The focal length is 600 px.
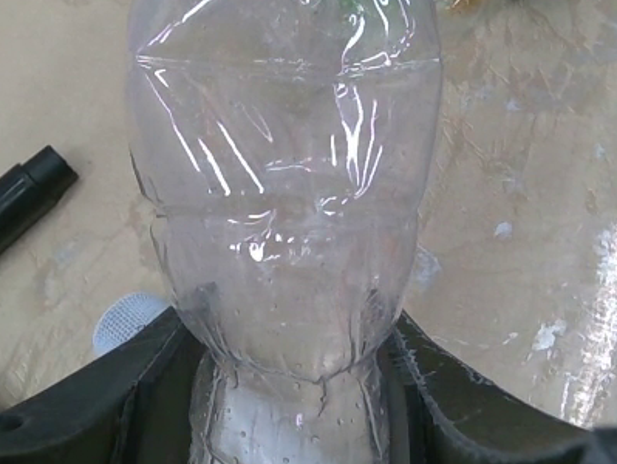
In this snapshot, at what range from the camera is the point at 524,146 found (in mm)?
333

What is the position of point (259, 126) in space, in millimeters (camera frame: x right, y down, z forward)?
(-7, -16, 91)

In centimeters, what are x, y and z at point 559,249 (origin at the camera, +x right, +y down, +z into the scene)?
(13.1, 0.9, 31.2)

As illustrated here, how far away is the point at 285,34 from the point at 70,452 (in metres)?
0.07

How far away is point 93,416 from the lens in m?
0.08

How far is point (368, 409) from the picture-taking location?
96 millimetres

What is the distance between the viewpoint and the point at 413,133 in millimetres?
97

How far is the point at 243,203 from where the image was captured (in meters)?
0.09

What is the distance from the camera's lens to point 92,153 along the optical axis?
382mm

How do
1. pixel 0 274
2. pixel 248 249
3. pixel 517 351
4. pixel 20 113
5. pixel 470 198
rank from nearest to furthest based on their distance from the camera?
1. pixel 248 249
2. pixel 517 351
3. pixel 470 198
4. pixel 0 274
5. pixel 20 113

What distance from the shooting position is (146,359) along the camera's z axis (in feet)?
0.33

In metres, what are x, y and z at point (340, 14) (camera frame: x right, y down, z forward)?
(0.005, -0.035, 0.095)

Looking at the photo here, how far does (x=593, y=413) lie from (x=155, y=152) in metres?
0.27

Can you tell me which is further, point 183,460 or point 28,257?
point 28,257

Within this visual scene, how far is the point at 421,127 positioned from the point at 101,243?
0.30m

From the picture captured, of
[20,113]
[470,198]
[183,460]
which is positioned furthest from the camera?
[20,113]

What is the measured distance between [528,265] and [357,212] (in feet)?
0.81

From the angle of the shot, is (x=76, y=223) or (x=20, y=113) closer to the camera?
(x=76, y=223)

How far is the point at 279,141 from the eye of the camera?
91 millimetres

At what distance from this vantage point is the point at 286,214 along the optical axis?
9.0cm

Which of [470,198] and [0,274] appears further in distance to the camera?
[0,274]

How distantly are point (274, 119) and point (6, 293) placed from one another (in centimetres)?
32.4

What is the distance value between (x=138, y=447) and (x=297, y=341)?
0.03m
